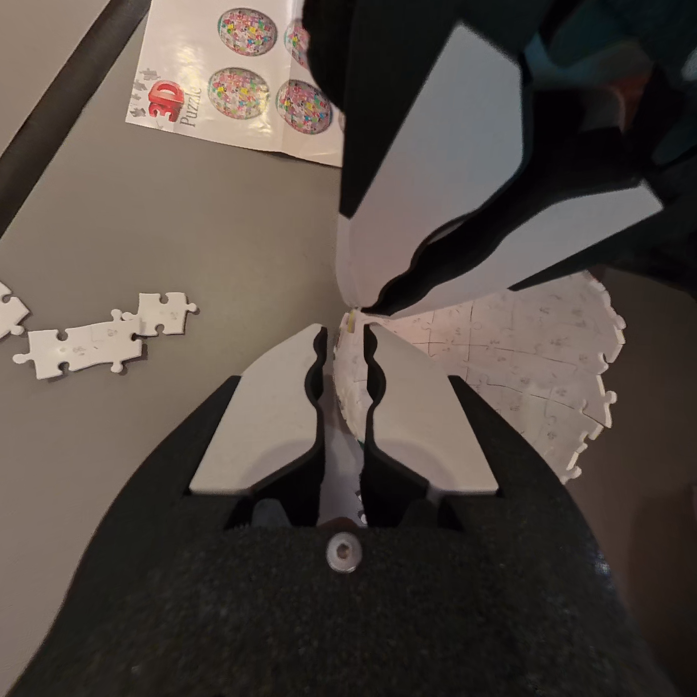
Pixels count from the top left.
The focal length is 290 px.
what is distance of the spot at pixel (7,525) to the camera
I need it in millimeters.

roughly 155 mm

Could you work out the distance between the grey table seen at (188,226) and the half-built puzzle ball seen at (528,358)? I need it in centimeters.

roughly 22.9 cm

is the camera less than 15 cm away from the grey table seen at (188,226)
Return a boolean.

false

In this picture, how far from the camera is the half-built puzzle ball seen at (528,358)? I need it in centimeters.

roughly 15.7 cm

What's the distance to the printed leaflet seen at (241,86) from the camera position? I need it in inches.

roughly 8.9 in

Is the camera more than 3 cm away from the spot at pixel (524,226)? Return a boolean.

true

